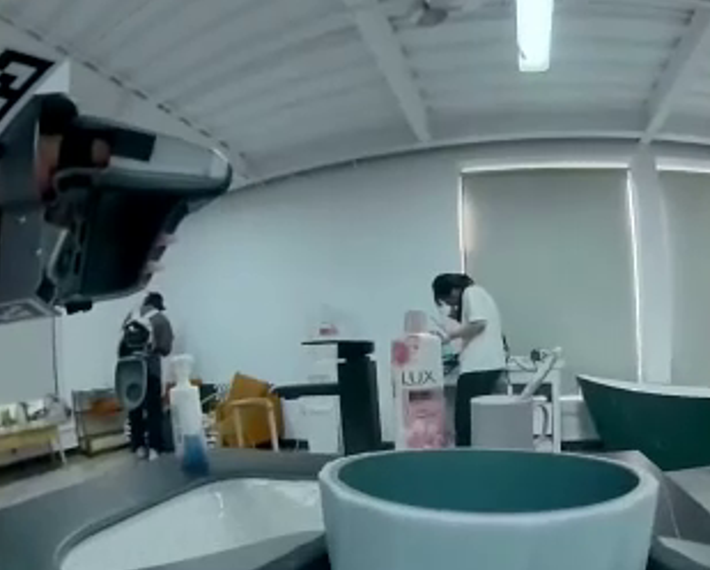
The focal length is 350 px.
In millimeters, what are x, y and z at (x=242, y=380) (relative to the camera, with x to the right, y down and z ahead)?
(-1299, 1019, 3971)

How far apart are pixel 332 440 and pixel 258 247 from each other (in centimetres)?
235.5

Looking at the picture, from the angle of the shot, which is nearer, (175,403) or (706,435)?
(175,403)

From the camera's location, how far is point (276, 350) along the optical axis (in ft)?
13.391

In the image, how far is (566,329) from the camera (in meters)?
2.931

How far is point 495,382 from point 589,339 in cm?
149.1

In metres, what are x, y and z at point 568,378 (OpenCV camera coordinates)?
(2.054, 0.874, 2.859)

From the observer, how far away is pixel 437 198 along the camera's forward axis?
351.9 cm

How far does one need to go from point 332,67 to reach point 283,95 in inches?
22.07

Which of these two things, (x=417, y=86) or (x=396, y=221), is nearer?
(x=417, y=86)

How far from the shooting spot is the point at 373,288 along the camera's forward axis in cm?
366.9

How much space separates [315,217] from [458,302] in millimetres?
2182

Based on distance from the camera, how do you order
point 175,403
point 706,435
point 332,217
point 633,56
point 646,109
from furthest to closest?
point 332,217 → point 646,109 → point 633,56 → point 706,435 → point 175,403

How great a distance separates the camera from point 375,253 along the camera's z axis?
3.704 meters

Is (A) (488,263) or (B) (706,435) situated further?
(A) (488,263)

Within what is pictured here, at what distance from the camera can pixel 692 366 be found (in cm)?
224.0

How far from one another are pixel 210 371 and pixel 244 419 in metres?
1.251

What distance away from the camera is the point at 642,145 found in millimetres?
2682

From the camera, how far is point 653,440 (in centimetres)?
170.2

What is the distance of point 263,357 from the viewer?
415.7 centimetres

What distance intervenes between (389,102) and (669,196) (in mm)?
2895

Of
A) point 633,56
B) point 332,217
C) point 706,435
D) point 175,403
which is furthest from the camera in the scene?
point 332,217

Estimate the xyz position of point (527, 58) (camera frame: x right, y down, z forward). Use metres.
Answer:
(0.942, -1.475, 1.877)
